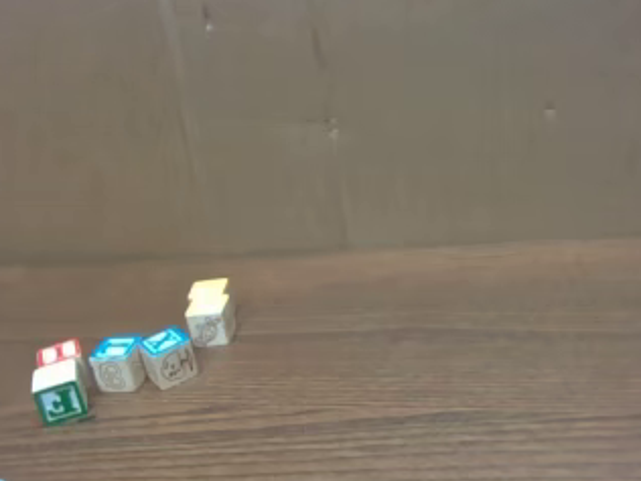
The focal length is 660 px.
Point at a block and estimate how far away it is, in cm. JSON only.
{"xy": [116, 358], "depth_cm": 46.8}
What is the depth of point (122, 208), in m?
0.70
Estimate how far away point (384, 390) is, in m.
0.44
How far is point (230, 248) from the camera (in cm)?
68.7
